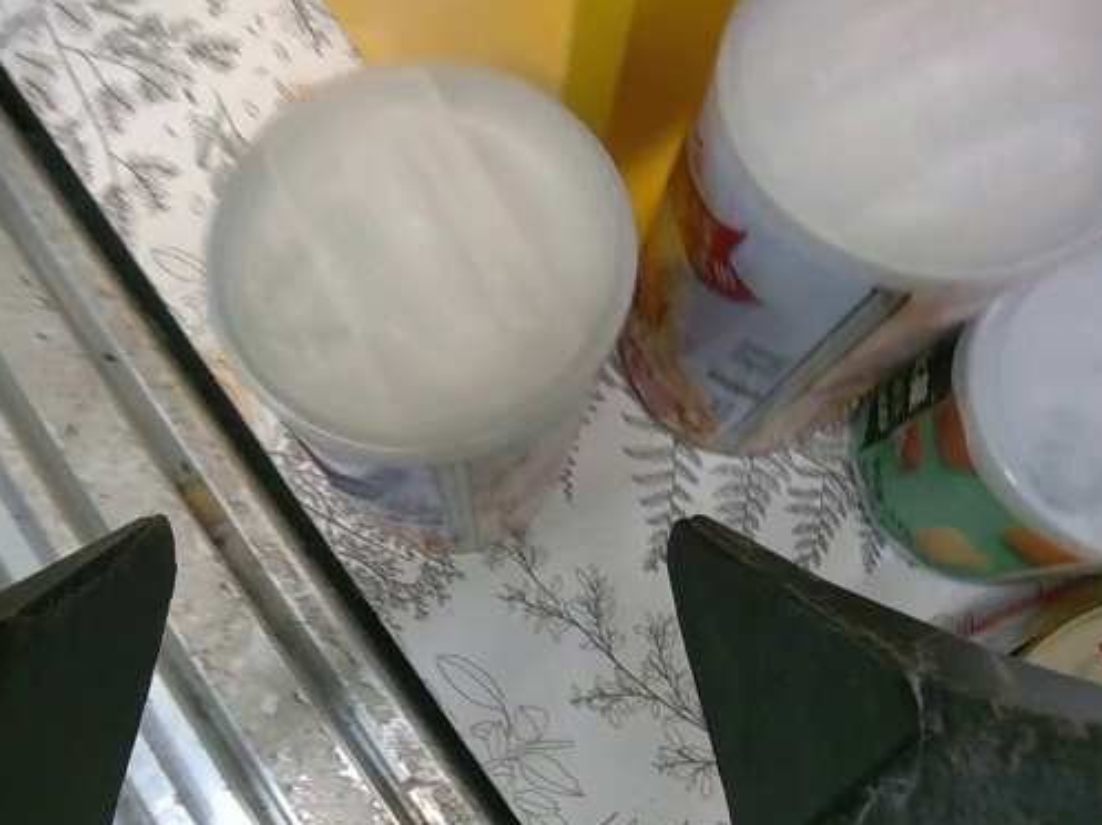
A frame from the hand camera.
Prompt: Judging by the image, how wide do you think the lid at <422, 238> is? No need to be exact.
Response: 7 centimetres.

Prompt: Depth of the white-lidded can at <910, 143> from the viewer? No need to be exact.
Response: 13 centimetres.

